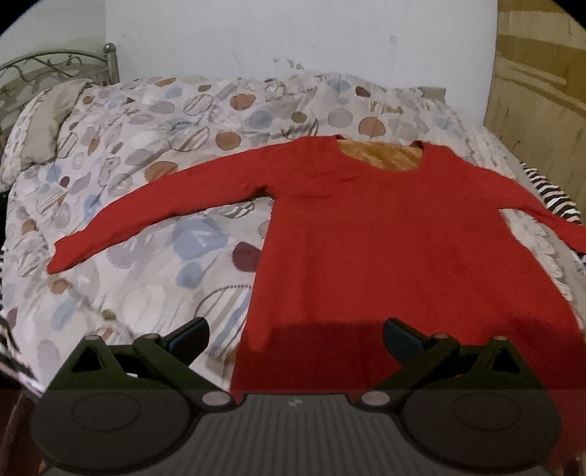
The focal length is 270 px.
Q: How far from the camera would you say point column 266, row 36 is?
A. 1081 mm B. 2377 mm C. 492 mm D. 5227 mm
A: A.
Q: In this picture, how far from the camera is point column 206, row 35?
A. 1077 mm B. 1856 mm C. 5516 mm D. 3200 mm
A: A.
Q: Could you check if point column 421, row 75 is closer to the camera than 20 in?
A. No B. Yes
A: A.
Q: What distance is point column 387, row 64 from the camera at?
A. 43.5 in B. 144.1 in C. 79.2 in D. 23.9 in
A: A.
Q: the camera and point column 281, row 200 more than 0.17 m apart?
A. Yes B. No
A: A.
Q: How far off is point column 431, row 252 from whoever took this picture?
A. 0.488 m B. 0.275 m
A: B.
